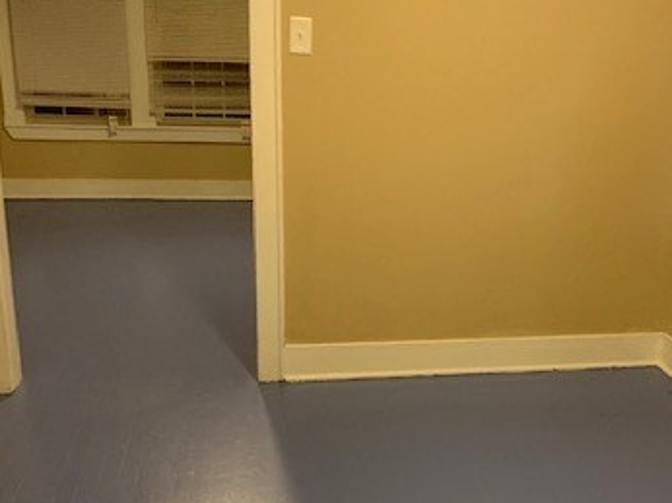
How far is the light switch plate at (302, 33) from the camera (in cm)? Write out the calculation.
Edge pixels: (300, 15), (300, 55)
True size ≈ 14.0 cm
Apparent size = 55 - 15 = 40 px
Focal length ≈ 900 px
Distance from the camera = focal length * true size / apparent size = 900 * 14.0 / 40 = 315.0 cm
